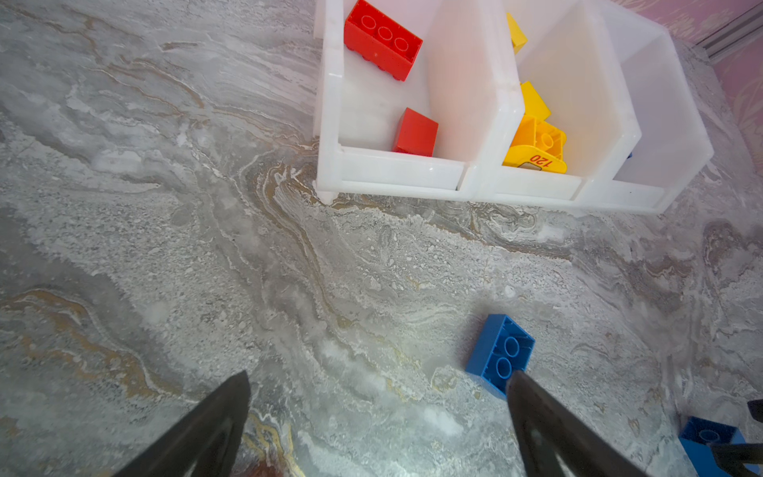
The straight-line distance between the gripper tips and the long red lego at <385, 43> is 24.5 centimeters.
The left-right offset of the blue brick at <504, 346> with respect to the end effector is 9.4 centimeters to the right.
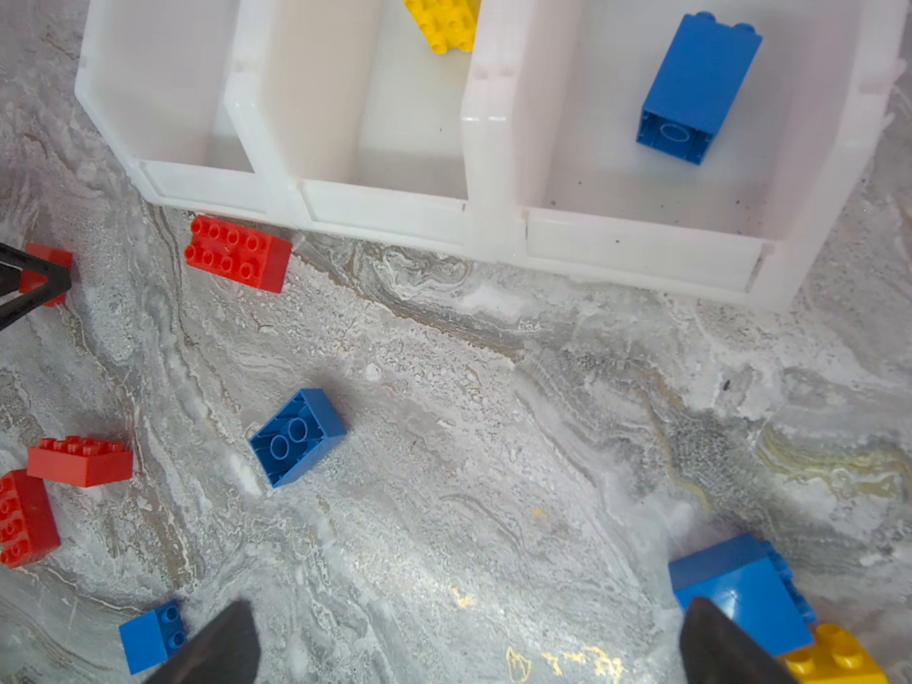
The straight-line distance between the gripper tips and the blue lego at <712, 51> is 21.4 centimeters.
The left-right offset of the blue brick at <154, 640> with respect to the end effector is 20.4 centimeters to the left.
